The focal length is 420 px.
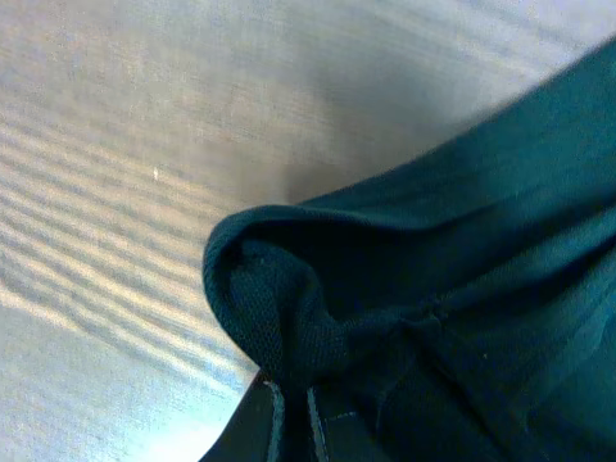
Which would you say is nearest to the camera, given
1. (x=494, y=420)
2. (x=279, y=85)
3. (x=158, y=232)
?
(x=494, y=420)

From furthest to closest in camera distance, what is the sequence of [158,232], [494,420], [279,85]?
[279,85]
[158,232]
[494,420]

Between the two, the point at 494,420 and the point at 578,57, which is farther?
the point at 578,57

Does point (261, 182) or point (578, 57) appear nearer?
point (261, 182)

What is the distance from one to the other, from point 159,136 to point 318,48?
9.2cm

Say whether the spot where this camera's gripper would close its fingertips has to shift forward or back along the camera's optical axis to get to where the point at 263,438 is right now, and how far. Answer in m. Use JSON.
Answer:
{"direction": "back", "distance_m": 0.034}

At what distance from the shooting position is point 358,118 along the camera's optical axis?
0.669 feet

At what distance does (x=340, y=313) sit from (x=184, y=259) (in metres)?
0.073

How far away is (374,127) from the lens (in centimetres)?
20.3

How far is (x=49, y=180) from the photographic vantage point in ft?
0.625

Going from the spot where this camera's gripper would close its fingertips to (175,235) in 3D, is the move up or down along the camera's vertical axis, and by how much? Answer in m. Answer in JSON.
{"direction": "up", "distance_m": 0.032}

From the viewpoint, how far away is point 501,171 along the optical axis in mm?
197

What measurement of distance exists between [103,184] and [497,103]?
0.195 metres

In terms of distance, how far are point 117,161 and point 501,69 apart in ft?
0.643

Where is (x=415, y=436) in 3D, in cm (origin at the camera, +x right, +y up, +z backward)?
(4.2, -8.1, -16.5)

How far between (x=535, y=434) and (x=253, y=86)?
0.651ft

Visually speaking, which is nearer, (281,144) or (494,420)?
(494,420)

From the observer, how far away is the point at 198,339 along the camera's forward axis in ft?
0.579

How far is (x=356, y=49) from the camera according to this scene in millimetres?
213

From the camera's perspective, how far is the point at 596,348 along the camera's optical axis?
0.179 meters

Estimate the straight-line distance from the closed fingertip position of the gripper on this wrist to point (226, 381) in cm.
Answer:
8.8

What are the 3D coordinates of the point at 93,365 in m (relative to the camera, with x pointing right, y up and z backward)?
(-0.091, -0.057, -0.172)

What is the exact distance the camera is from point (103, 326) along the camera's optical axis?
0.577 ft

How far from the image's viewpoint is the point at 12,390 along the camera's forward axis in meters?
0.168

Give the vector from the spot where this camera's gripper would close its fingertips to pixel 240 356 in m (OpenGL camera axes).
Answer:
(-0.025, -0.019, -0.080)

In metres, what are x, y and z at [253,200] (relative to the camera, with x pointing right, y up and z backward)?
(-0.025, 0.014, -0.192)

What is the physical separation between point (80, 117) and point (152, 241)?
7.4cm
